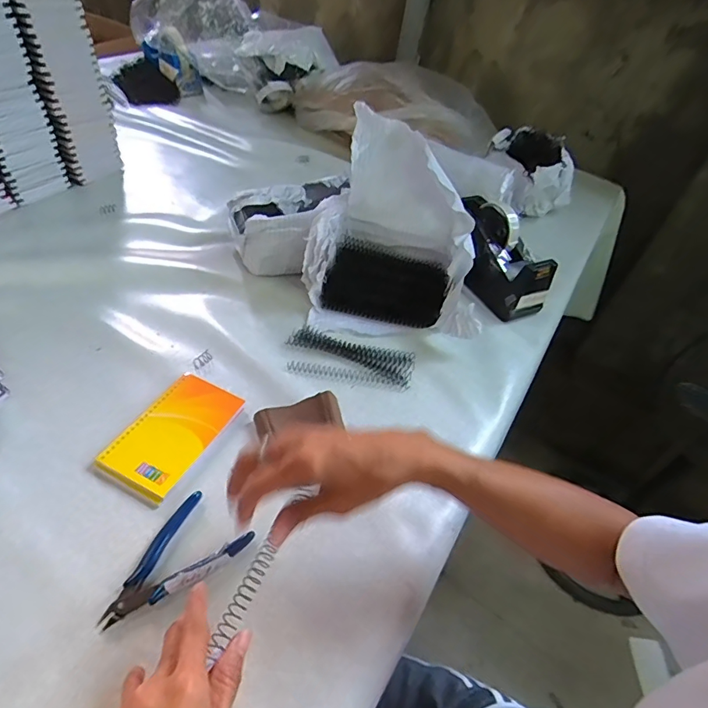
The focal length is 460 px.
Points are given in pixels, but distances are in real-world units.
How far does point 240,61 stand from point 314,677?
1155 millimetres

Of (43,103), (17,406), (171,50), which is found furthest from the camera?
(171,50)

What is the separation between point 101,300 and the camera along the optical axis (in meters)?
0.61

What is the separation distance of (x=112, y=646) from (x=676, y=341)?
5.213 feet

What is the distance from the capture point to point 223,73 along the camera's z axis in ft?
3.49

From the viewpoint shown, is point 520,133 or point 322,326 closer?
point 322,326

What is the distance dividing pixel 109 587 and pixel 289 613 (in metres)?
0.15

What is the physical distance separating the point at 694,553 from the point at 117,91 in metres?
1.27

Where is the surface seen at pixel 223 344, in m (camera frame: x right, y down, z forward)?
(-0.161, -0.012, 0.568)

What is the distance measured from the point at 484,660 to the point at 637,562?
41.75 inches

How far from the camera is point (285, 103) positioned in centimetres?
106.6

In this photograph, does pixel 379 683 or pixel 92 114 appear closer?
pixel 379 683

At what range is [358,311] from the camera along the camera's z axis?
653mm

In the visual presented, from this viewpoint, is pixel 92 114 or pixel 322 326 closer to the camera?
pixel 322 326

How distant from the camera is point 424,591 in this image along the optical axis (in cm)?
40.7

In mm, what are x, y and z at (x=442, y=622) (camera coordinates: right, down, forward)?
(224, 677, 1159)

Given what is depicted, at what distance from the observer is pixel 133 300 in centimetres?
61.2

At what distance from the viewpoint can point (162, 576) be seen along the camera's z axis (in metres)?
0.38

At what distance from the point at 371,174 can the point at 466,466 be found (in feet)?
1.43

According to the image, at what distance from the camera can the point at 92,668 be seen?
335 millimetres

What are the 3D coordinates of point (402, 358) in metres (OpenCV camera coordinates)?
(0.061, 0.006, 0.581)

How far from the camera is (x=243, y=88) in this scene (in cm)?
106.0

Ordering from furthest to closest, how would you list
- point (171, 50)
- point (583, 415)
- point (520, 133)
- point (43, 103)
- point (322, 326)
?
1. point (583, 415)
2. point (171, 50)
3. point (520, 133)
4. point (43, 103)
5. point (322, 326)
